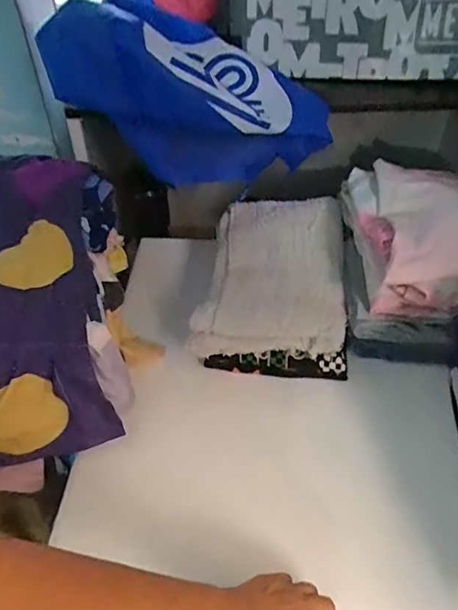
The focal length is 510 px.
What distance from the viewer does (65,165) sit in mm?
781

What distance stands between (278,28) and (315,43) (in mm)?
65

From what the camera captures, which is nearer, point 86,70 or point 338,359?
point 338,359

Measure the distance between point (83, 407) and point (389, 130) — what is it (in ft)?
3.453

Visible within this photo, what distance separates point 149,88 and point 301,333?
433 millimetres

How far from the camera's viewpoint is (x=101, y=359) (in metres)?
0.585

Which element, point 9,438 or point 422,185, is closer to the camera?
point 9,438

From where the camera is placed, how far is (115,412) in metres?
0.607

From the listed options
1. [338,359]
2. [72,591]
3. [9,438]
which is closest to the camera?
[72,591]

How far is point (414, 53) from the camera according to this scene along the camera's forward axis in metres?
0.844

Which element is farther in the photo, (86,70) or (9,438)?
(86,70)

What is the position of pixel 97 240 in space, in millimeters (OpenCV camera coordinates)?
(-170, -83, 661)

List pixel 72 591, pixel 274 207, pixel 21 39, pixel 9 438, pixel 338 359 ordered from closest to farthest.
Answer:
pixel 72 591 < pixel 9 438 < pixel 338 359 < pixel 274 207 < pixel 21 39

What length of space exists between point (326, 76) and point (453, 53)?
0.203 metres

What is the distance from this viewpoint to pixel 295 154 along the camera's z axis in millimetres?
857

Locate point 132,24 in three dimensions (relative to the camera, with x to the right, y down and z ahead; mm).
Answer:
(-126, -367, 677)

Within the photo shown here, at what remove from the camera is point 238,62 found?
2.557 ft

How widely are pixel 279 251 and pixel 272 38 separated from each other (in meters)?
0.378

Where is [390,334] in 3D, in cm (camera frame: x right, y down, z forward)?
(21.6, 3.9, 67.6)

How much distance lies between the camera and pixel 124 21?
2.215 ft

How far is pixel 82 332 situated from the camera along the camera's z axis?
0.576 meters

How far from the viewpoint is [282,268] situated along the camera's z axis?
0.719m

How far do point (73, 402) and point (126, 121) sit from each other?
0.475m
